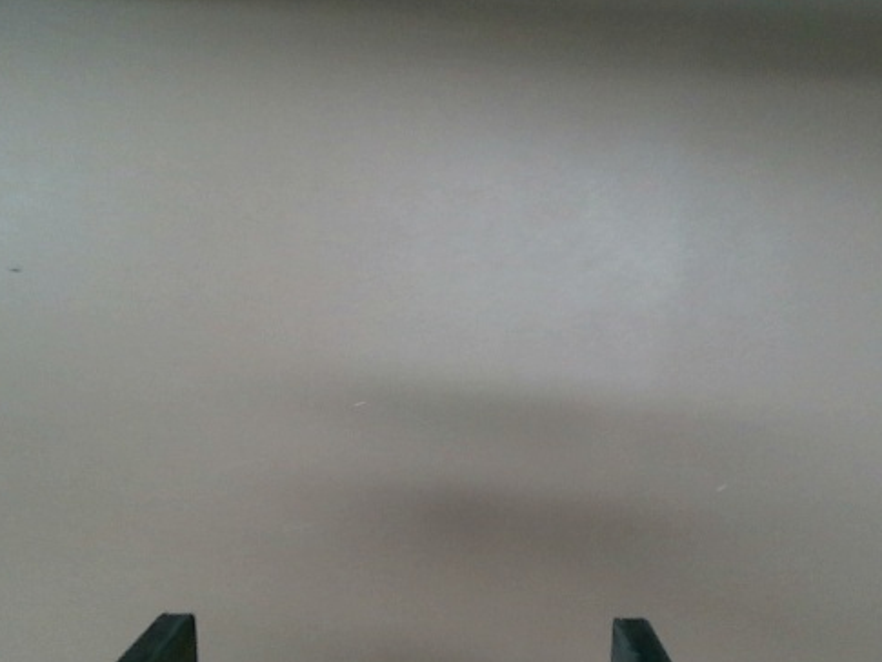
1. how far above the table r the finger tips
around 14.5 in
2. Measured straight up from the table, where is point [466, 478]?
around 0.0 in
